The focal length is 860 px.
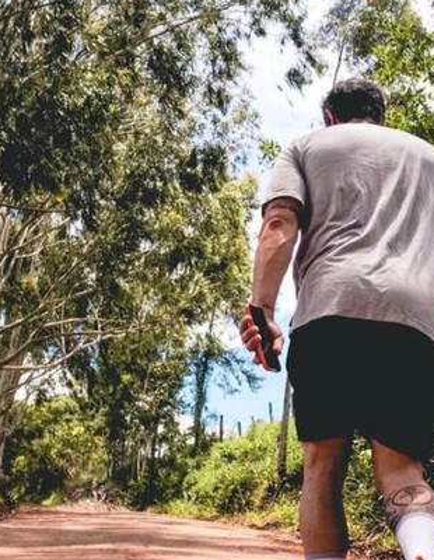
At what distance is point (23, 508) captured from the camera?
21.3m

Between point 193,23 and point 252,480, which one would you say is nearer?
point 193,23

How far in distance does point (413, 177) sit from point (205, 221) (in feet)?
61.8

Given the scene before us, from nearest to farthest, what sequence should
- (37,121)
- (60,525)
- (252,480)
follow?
1. (60,525)
2. (37,121)
3. (252,480)

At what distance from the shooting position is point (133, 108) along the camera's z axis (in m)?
17.9

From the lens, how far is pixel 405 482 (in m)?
2.32

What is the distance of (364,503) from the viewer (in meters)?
8.46

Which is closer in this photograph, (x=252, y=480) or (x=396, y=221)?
(x=396, y=221)

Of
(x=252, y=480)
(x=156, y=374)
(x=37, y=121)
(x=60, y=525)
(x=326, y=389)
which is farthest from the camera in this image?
(x=156, y=374)

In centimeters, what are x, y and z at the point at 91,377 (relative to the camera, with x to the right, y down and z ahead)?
(-344, 267, 2401)

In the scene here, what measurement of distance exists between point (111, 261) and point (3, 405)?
32.3 feet

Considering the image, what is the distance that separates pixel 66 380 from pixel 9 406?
6.53 ft

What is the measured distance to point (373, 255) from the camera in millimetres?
2495

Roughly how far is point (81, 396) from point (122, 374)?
20.1 ft

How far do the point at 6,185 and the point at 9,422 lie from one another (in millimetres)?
18568

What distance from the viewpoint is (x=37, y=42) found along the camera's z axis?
1558 centimetres

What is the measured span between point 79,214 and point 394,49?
8.23m

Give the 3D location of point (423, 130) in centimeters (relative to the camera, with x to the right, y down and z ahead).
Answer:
(221, -160, 910)

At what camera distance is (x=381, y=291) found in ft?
7.92

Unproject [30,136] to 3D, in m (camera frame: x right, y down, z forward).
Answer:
(-2.93, -2.26, 13.63)

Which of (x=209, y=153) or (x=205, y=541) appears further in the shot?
(x=209, y=153)

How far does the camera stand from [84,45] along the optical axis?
1571 cm

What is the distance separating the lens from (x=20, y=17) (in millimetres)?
14759
